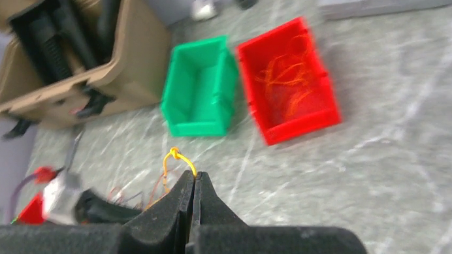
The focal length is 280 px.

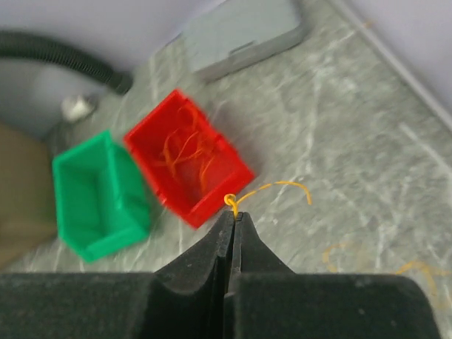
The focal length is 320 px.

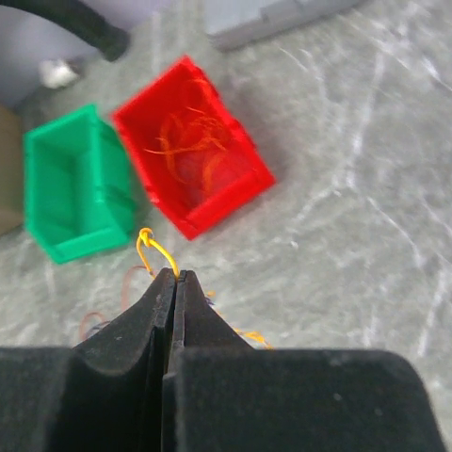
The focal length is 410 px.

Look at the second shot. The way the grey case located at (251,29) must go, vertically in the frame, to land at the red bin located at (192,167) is down.
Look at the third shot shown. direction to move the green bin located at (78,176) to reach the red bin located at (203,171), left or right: right
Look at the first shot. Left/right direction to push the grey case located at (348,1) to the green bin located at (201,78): left.
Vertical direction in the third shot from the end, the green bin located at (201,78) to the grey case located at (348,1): up.
